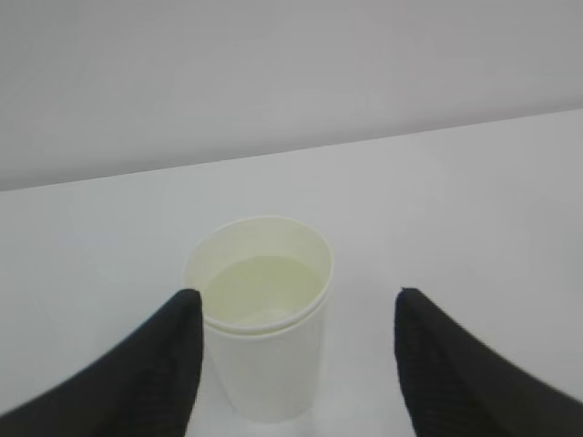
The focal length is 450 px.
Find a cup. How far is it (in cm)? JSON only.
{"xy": [260, 272], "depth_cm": 23.7}
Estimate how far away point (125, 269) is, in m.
0.33
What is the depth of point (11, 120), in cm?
42.4
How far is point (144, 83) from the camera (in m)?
0.42
